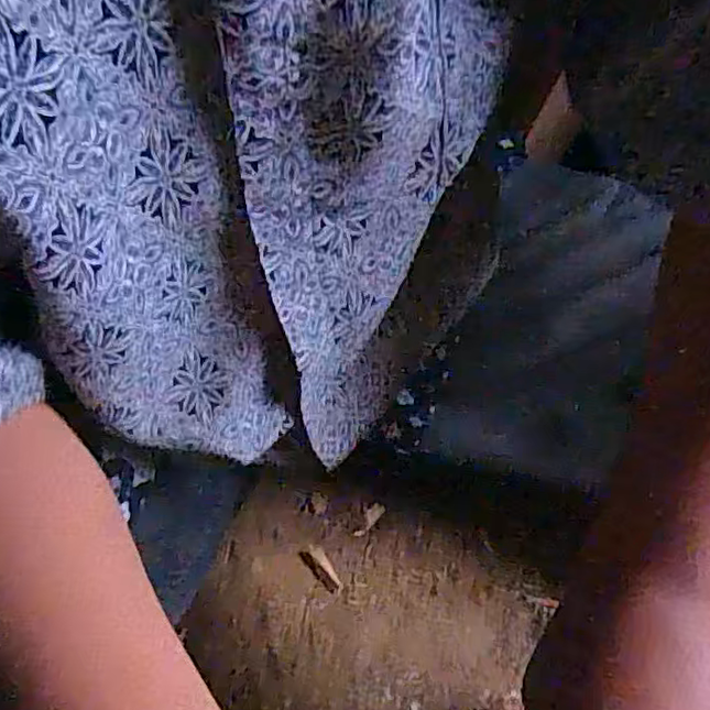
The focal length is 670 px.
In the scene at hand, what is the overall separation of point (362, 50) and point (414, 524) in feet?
1.329

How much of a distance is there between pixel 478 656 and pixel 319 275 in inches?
12.79

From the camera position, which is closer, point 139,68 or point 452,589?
point 139,68

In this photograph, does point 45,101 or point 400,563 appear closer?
point 45,101

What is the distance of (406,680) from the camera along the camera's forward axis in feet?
1.498

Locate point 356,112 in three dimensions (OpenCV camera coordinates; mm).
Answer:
(0, -83, 242)

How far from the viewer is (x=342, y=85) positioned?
235 millimetres

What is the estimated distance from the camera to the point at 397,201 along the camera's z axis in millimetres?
302

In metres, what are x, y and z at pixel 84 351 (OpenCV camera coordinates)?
(-0.105, -0.001, 0.253)

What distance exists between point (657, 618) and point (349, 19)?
26.8cm

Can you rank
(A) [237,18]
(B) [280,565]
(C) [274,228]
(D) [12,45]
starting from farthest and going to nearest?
1. (B) [280,565]
2. (C) [274,228]
3. (A) [237,18]
4. (D) [12,45]

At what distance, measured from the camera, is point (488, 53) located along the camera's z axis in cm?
28.2

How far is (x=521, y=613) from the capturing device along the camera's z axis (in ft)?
1.651

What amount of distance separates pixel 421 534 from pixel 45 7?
45.8 centimetres

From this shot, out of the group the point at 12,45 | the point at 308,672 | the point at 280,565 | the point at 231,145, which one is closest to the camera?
the point at 12,45

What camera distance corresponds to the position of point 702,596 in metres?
0.298

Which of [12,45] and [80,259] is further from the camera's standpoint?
[80,259]

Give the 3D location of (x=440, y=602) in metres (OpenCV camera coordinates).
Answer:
(0.065, 0.190, 0.503)

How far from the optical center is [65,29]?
0.185m

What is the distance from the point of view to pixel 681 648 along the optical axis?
288 millimetres

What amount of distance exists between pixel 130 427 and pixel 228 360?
0.056m

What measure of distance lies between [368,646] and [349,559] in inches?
2.69

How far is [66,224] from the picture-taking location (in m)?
0.209
